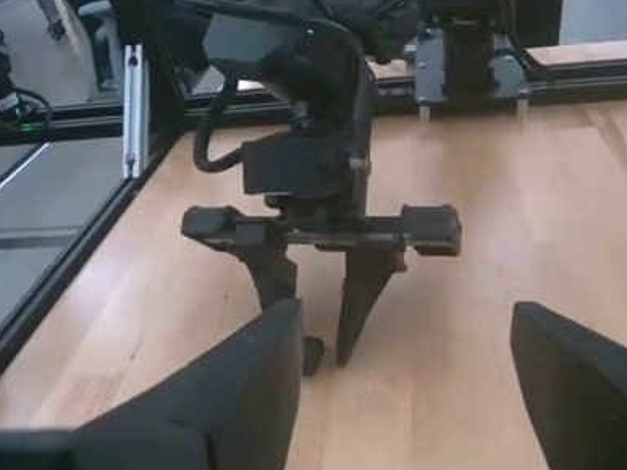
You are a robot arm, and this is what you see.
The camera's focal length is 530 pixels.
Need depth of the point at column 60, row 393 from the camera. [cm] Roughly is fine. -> ~36cm
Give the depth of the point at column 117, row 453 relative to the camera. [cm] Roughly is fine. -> ~4cm
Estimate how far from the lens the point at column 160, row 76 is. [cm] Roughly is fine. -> ~62cm
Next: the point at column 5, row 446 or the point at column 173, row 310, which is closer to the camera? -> the point at column 5, row 446
